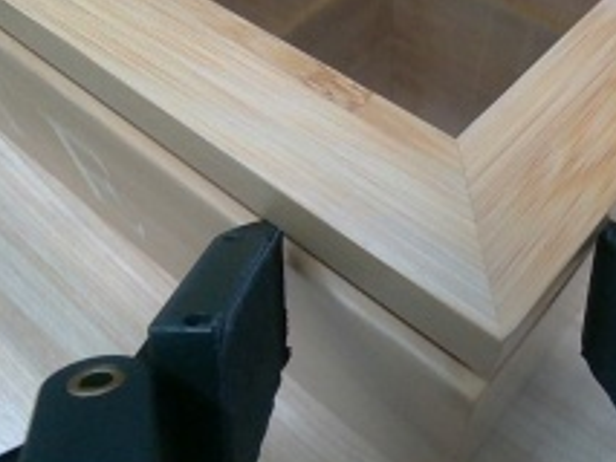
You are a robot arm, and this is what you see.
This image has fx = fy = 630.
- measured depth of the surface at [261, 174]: 8.9 cm
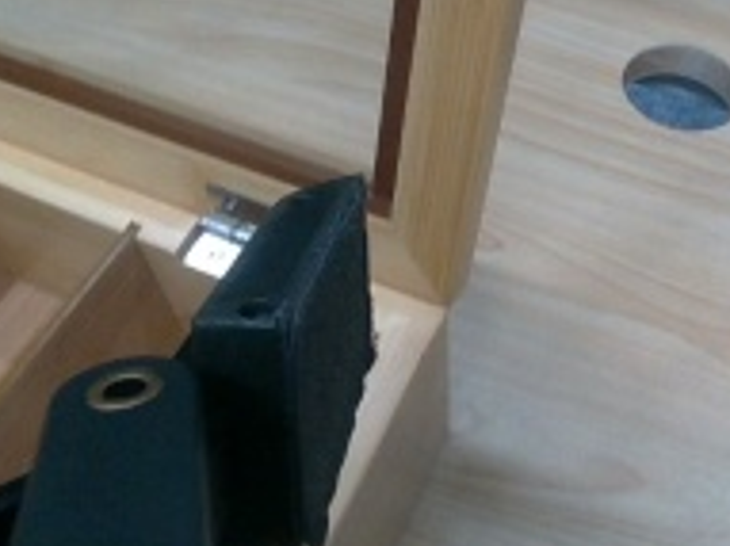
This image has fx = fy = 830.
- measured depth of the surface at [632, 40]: 33.7 cm
